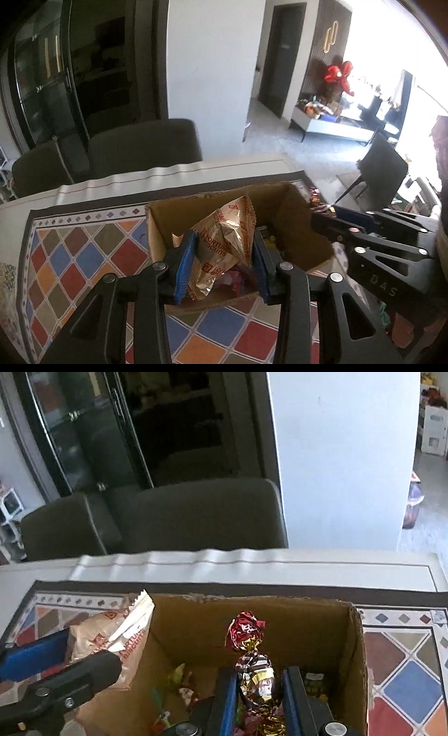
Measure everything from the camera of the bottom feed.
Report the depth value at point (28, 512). 168.2 cm
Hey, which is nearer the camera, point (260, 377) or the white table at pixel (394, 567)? the white table at pixel (394, 567)
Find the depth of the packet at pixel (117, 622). 16.2 cm
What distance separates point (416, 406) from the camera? 82.1 cm
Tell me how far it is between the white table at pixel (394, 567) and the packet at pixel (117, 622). 44.9 cm
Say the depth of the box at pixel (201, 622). 28.6 cm
